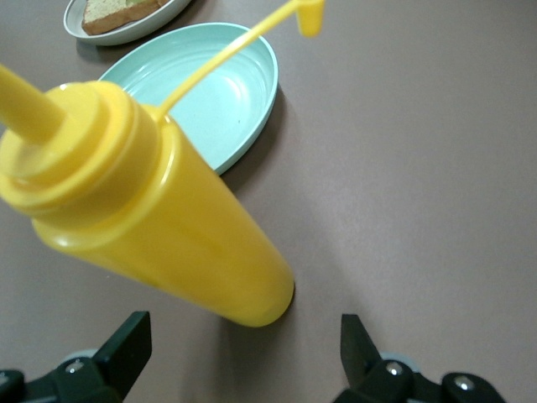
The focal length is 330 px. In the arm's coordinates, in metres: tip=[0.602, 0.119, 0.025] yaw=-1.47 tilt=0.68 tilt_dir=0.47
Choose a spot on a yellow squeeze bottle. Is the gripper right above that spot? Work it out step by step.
Yellow squeeze bottle: pixel (142, 201)
Where the gripper would land: (249, 321)
Offset right in the picture ≈ 0.011 m, ignoring height (the point only appears left of the landing spot because of the viewpoint)
Offset up in the picture ≈ 0.010 m
Picture right, in the arm's axes = (cos(yaw), sin(yaw)) = (cos(-1.47), sin(-1.47)) = (0.101, -0.995)
Picture up, in the arm's axes = (-sin(yaw), cos(yaw)) = (0.995, 0.101)
Move = offset right · picture right + offset up · picture up = 0.011 · (0.101, -0.995) + 0.010 · (0.995, 0.101) = (0.011, -0.010) m
Target = tip + move = (0.602, 0.119) + (0.011, -0.010) = (0.613, 0.109) m
Distance to move = √(0.011² + (-0.010)²) = 0.015 m
Lined up (within 0.02 m)? 0.015 < 0.02, so yes
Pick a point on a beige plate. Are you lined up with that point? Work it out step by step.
Beige plate: pixel (127, 35)
Where the gripper would land: (249, 321)
Offset right in the picture ≈ -0.156 m
Offset up in the picture ≈ 0.316 m
Picture right, in the arm's axes = (cos(yaw), sin(yaw)) = (cos(-1.47), sin(-1.47)) = (0.101, -0.995)
Picture up, in the arm's axes = (-sin(yaw), cos(yaw)) = (0.995, 0.101)
Move = offset right · picture right + offset up · picture up = -0.156 · (0.101, -0.995) + 0.316 · (0.995, 0.101) = (0.299, 0.187) m
Target = tip + move = (0.602, 0.119) + (0.299, 0.187) = (0.901, 0.306) m
Distance to move = √(0.299² + 0.187²) = 0.353 m
Lined up (within 0.02 m)? 0.353 ≥ 0.02, so no
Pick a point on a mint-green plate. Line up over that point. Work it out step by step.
Mint-green plate: pixel (214, 96)
Where the gripper would land: (249, 321)
Offset right in the picture ≈ -0.045 m
Offset up in the picture ≈ 0.197 m
Picture right, in the arm's axes = (cos(yaw), sin(yaw)) = (cos(-1.47), sin(-1.47)) = (0.101, -0.995)
Picture up, in the arm's axes = (-sin(yaw), cos(yaw)) = (0.995, 0.101)
Move = offset right · picture right + offset up · picture up = -0.045 · (0.101, -0.995) + 0.197 · (0.995, 0.101) = (0.191, 0.065) m
Target = tip + move = (0.602, 0.119) + (0.191, 0.065) = (0.793, 0.184) m
Distance to move = √(0.191² + 0.065²) = 0.202 m
Already lined up (within 0.02 m)? 0.202 ≥ 0.02, so no
